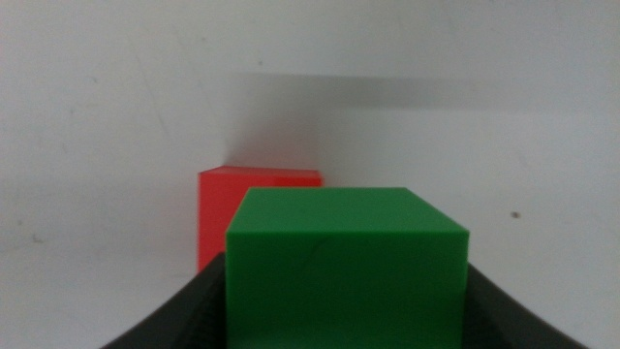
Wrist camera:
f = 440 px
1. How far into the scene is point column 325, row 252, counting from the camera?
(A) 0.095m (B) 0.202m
(A)
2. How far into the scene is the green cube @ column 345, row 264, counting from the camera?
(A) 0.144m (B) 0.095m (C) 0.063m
(B)
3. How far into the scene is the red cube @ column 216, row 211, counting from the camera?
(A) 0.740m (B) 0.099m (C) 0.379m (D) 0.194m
(D)
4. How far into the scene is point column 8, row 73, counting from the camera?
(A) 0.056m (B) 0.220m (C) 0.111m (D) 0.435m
(B)
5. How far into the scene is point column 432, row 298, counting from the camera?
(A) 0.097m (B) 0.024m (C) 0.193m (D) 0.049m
(A)
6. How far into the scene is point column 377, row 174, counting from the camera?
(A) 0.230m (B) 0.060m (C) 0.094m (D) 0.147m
(A)
